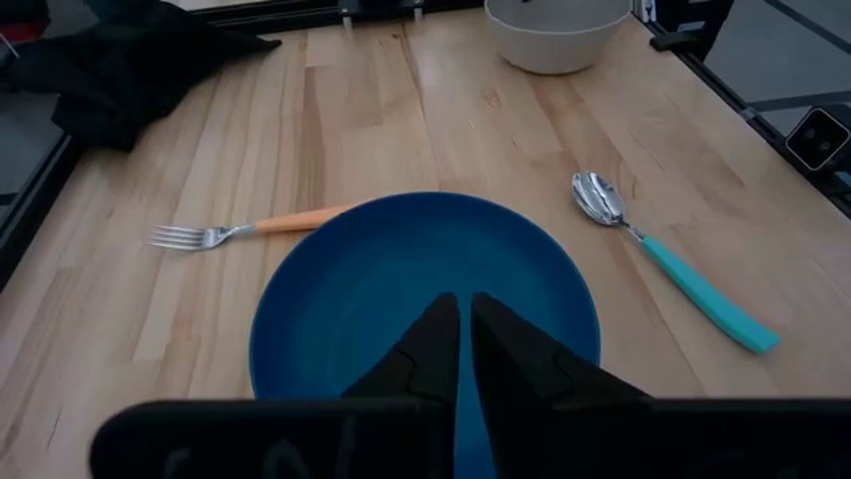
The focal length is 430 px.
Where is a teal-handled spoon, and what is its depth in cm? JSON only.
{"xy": [599, 198], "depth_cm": 36.3}
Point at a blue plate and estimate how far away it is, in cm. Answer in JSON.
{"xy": [420, 245], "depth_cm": 32.4}
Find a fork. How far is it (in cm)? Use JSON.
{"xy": [169, 237], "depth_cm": 37.1}
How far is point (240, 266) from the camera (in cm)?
33.4
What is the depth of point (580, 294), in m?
0.251
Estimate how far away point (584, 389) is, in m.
0.062
